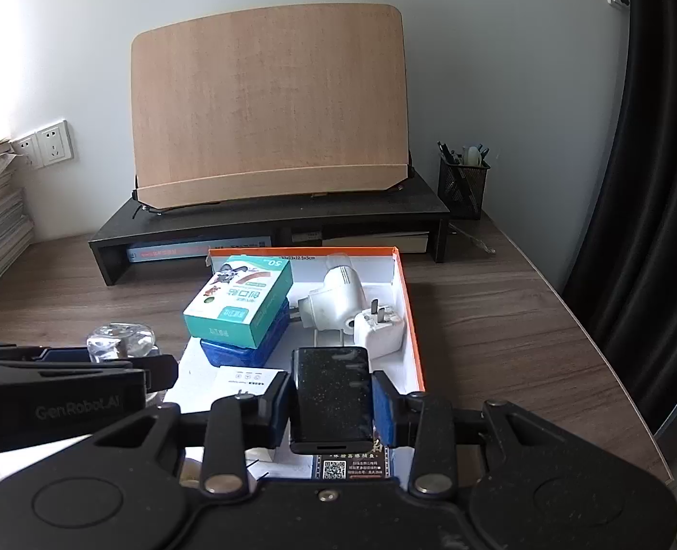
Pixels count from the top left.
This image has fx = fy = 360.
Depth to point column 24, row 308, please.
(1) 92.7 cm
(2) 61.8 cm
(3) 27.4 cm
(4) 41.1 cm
4
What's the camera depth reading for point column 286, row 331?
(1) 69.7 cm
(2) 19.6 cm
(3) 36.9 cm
3
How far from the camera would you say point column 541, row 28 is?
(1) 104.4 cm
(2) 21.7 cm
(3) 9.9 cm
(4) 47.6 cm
4
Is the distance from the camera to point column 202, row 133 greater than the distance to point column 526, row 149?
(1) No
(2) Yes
1
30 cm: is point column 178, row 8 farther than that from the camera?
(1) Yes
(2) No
1
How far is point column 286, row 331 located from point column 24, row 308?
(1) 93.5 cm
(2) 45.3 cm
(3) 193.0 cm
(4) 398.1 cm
2
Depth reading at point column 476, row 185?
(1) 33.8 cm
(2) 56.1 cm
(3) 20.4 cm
2
